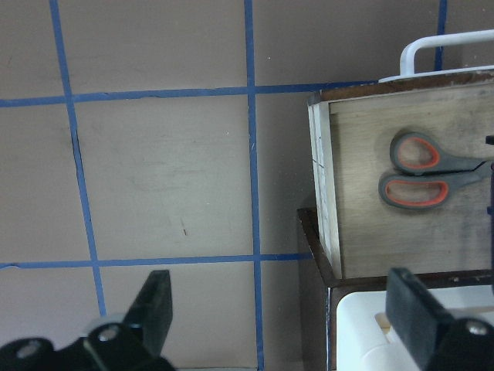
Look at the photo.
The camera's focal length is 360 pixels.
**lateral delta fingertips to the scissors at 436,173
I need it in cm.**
Roughly 16.9 centimetres to the right for the scissors at 436,173.

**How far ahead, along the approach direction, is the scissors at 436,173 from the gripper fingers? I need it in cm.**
Roughly 21.6 centimetres ahead of the tips.

